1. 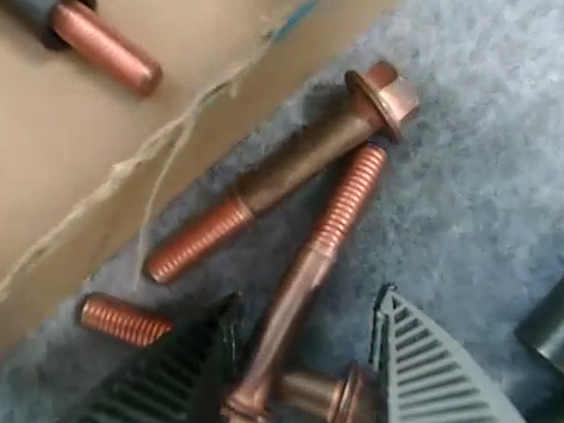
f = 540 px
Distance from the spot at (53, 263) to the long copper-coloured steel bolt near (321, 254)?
2.3 inches
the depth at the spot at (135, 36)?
5.6 inches
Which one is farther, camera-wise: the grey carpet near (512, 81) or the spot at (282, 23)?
the grey carpet near (512, 81)
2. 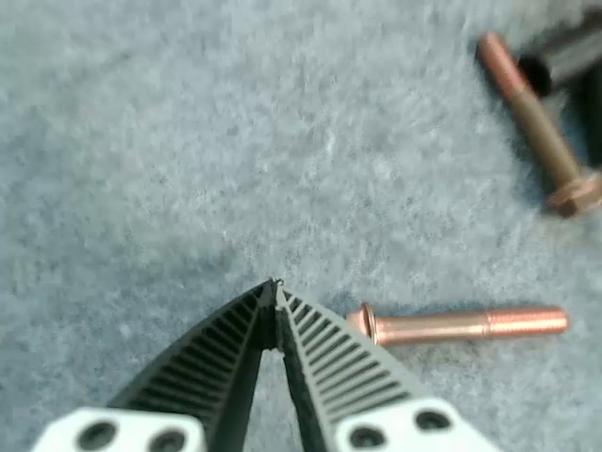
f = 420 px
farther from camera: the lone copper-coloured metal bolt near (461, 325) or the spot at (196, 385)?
the lone copper-coloured metal bolt near (461, 325)
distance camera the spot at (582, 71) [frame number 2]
5.9 inches
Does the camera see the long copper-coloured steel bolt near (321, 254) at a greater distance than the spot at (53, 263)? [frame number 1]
yes
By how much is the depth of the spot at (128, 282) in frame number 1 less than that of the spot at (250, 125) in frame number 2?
1.1 inches
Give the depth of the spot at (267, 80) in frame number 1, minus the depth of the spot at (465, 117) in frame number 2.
-2.1 inches
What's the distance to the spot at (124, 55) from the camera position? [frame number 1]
5.2 inches
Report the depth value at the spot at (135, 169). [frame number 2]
6.8 inches
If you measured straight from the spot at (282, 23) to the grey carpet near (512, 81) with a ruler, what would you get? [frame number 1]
2.9 inches
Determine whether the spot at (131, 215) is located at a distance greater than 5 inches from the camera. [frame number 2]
yes
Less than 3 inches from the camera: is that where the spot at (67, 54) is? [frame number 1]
no
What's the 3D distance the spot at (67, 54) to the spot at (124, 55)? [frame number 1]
0.9 inches
